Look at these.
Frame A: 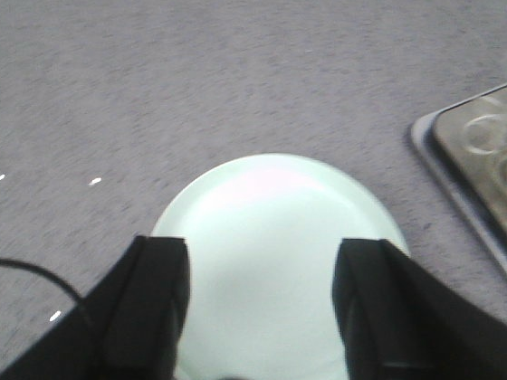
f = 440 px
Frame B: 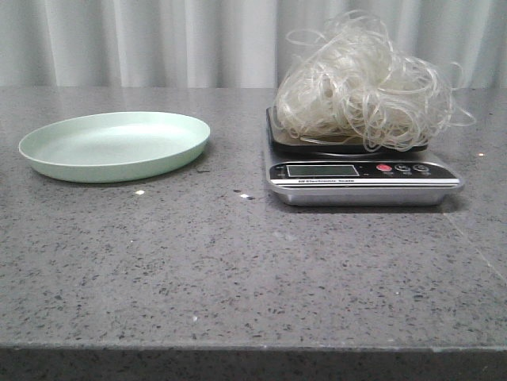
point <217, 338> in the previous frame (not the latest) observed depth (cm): 30.8
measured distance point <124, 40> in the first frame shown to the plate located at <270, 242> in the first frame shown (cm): 24.1
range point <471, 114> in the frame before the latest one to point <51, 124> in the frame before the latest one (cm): 34.2
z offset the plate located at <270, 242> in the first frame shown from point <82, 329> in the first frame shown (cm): 25.7
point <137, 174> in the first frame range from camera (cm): 36.0
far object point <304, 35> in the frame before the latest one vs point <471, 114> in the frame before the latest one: point <304, 35> in the frame before the latest one
